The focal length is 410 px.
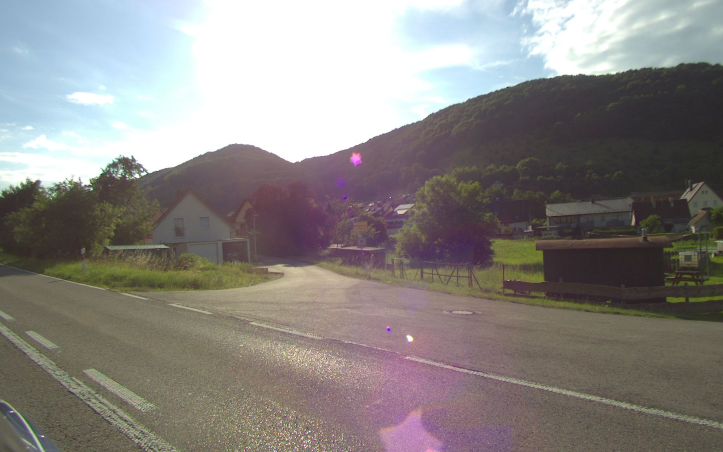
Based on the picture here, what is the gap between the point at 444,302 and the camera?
1071 centimetres

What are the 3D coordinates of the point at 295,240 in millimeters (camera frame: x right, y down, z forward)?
(-7997, 1742, 49298)

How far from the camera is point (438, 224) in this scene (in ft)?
129

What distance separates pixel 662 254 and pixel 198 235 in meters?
43.9

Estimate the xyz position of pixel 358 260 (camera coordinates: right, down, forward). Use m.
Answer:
(-0.24, 2.70, 32.67)

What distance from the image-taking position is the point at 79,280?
560 inches

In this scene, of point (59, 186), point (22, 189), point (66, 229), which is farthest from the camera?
point (22, 189)

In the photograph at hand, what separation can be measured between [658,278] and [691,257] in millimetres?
20677

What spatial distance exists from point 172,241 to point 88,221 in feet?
72.7

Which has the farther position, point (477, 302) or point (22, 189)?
point (22, 189)

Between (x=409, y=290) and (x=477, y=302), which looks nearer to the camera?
(x=477, y=302)

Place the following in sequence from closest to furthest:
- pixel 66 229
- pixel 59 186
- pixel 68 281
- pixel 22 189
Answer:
1. pixel 68 281
2. pixel 66 229
3. pixel 59 186
4. pixel 22 189

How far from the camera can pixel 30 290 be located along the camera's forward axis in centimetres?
1183

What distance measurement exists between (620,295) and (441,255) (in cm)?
2757

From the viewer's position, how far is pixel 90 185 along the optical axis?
2808 cm

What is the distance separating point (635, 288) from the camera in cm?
1150

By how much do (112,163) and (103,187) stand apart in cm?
355

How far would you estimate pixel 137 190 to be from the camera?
30.7m

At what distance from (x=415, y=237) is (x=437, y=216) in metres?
2.87

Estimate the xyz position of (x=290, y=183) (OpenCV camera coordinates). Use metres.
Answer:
(-9.21, -5.38, 52.87)

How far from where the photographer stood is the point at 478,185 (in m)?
40.8

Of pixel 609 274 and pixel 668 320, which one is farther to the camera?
pixel 609 274

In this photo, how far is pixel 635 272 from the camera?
1247 cm
